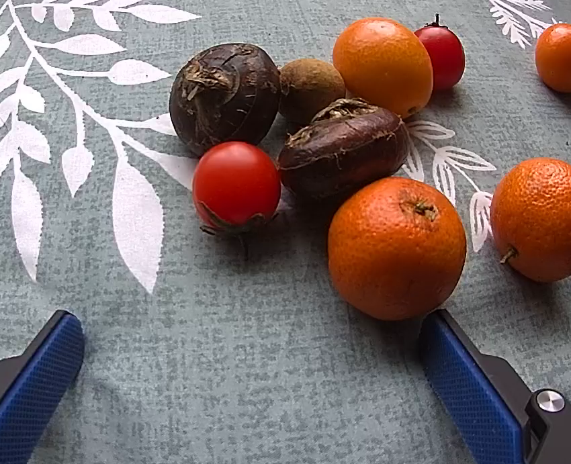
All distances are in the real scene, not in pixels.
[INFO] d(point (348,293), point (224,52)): 9.2 cm.
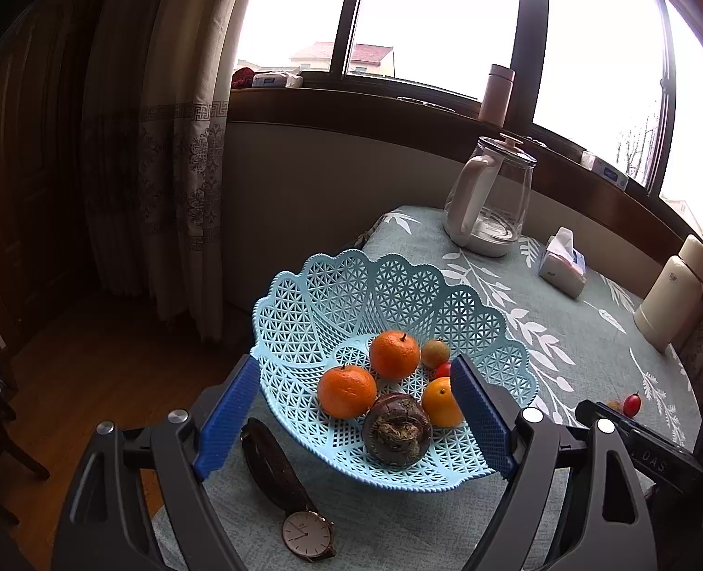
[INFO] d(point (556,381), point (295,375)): 28.0 cm.
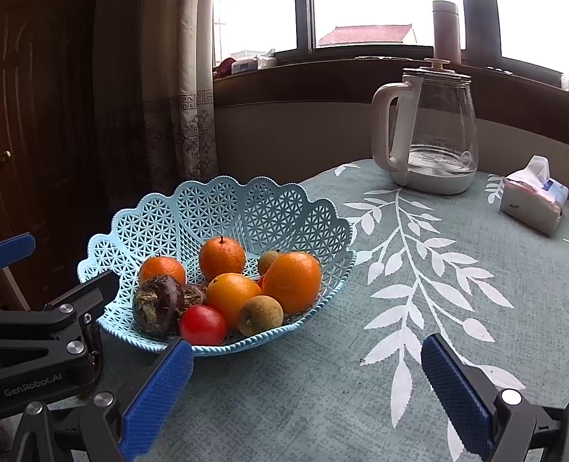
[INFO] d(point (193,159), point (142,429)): 93.8 cm.
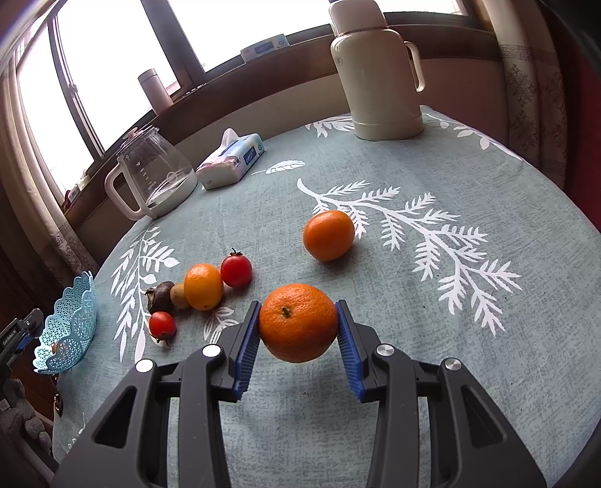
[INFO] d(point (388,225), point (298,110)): 50.1 cm.
